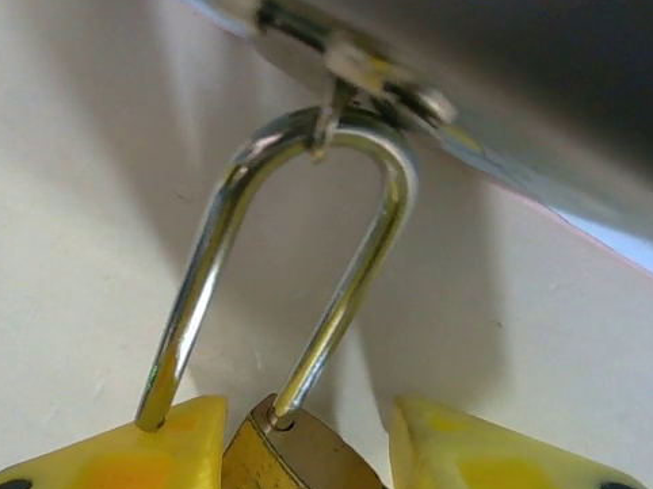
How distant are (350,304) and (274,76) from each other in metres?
0.05

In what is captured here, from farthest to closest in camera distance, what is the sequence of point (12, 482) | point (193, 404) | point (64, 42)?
point (64, 42), point (193, 404), point (12, 482)

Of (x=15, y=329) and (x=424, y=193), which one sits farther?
(x=15, y=329)

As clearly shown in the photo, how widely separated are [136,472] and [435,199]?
63 mm

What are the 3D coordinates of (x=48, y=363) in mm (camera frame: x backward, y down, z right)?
(-116, 26, -62)

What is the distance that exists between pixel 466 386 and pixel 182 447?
4.9 cm

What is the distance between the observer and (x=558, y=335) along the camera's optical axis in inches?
3.51

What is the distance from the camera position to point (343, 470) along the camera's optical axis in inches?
3.36

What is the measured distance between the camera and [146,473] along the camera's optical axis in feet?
0.24

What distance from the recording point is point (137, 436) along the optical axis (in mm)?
76

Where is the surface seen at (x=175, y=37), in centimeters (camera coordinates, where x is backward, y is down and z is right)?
(-10.4, -4.1, -3.0)

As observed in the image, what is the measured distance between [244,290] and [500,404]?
50mm

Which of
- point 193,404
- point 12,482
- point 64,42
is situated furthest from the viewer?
point 64,42

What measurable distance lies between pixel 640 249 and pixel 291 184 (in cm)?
5.8

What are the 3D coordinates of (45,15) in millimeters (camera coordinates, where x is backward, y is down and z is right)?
(-112, -50, -61)

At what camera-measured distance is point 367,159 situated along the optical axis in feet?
0.31

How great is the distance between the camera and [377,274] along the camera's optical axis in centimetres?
9.6

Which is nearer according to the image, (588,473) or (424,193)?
(588,473)

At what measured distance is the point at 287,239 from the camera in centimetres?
10.0

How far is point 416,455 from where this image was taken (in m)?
0.07

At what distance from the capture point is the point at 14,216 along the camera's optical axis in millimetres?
116

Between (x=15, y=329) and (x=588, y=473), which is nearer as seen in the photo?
(x=588, y=473)

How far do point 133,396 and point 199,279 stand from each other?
60 mm
